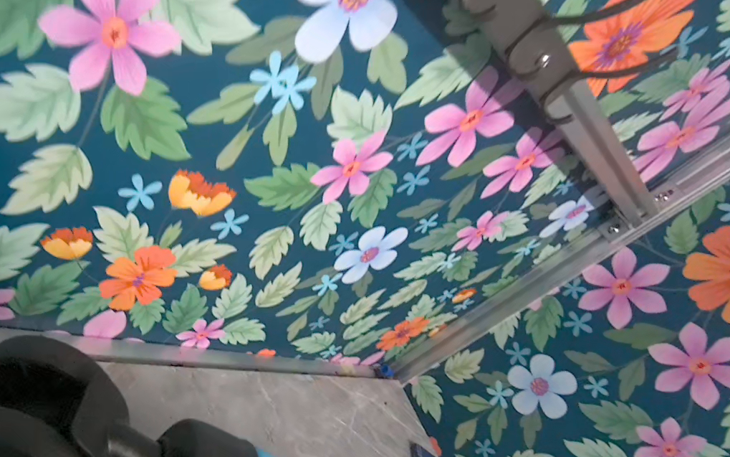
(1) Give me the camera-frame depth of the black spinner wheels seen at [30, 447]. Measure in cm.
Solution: 12.2 cm.
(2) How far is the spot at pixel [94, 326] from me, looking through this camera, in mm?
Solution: 414 mm.
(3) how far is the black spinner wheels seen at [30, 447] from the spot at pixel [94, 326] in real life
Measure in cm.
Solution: 33.3 cm.
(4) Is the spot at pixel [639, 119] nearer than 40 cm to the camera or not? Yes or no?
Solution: No.
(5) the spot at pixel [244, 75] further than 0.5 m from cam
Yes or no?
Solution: No.
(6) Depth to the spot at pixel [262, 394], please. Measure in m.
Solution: 0.550 m.
